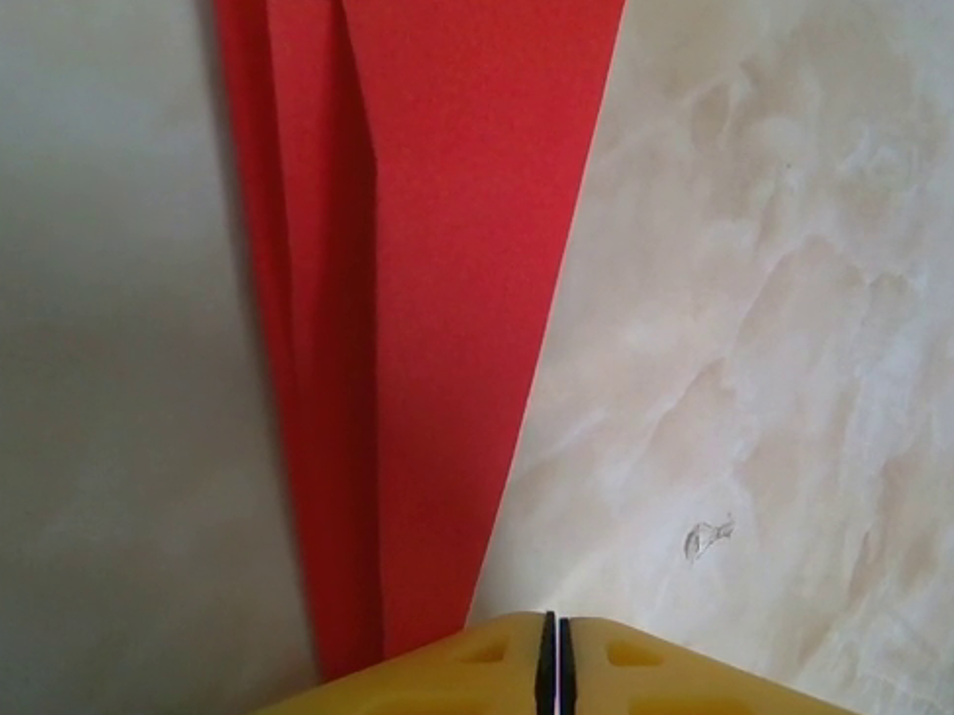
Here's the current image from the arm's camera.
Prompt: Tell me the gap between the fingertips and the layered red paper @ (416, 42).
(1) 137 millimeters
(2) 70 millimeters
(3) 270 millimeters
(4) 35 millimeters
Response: 2

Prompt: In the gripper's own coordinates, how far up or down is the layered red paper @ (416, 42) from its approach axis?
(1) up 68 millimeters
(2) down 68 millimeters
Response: 1

